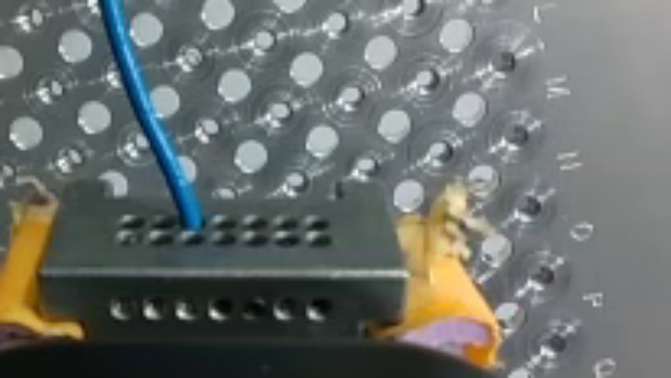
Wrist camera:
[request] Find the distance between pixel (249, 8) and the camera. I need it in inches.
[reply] about 10.3 in
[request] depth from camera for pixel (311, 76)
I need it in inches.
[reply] about 10.4 in
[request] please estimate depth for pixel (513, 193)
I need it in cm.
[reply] about 27.4 cm
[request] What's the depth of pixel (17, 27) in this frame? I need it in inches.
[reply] about 10.2 in
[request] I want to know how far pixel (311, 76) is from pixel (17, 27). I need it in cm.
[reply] about 8.2 cm
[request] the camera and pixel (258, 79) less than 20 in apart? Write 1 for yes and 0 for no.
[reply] 1
